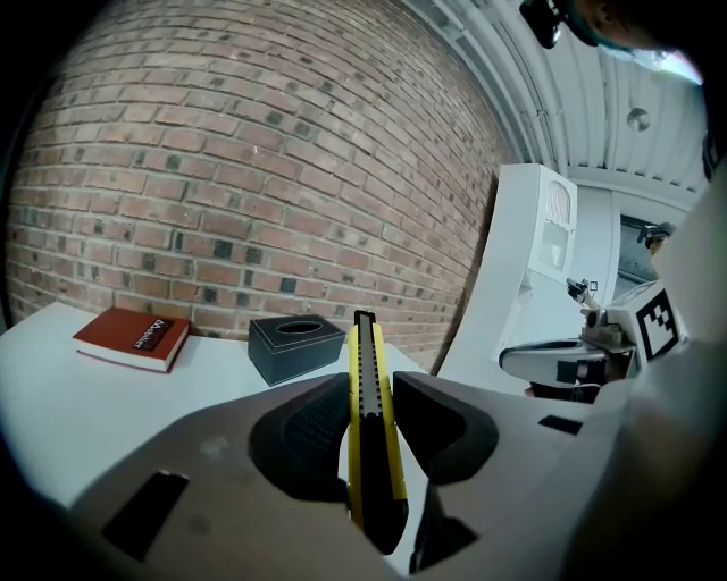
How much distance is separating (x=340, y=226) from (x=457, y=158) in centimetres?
70.1

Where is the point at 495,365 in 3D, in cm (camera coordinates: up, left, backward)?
(-39.0, -66.1, -71.3)

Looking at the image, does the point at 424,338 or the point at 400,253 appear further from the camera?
the point at 424,338

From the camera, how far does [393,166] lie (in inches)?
19.43

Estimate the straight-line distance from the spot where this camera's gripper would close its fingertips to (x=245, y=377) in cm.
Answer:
33.2

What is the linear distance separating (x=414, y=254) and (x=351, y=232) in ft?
0.940

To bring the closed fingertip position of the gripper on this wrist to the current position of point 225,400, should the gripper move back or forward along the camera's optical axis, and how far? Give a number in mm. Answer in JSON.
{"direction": "forward", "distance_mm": 105}

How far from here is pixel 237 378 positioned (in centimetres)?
27.3

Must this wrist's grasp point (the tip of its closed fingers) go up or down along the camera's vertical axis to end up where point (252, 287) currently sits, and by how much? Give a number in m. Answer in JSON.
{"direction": "up", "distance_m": 0.059}

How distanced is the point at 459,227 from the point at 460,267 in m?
0.222

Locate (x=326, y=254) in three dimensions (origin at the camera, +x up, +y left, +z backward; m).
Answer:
(0.100, 0.113, -0.471)

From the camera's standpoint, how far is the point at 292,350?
306mm

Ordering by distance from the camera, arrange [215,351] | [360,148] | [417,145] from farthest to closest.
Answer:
[417,145], [360,148], [215,351]

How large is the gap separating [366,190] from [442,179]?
403 millimetres

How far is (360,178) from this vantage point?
0.453 metres

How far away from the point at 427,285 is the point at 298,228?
588 millimetres

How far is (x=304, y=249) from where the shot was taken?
1.424ft

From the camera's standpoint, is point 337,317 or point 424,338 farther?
point 424,338

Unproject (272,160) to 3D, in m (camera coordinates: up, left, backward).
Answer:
(0.309, 0.225, -0.320)

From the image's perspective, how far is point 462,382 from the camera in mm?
836

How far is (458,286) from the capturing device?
0.922 meters

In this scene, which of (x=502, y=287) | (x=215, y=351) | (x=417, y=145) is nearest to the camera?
(x=215, y=351)

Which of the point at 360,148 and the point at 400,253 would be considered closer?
the point at 360,148

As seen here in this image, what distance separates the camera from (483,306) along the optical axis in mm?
836

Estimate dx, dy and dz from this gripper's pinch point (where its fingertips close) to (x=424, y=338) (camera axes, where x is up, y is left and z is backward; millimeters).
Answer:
(-209, -301, -765)

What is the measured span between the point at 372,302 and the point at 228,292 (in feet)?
1.446

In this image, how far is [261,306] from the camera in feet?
1.355
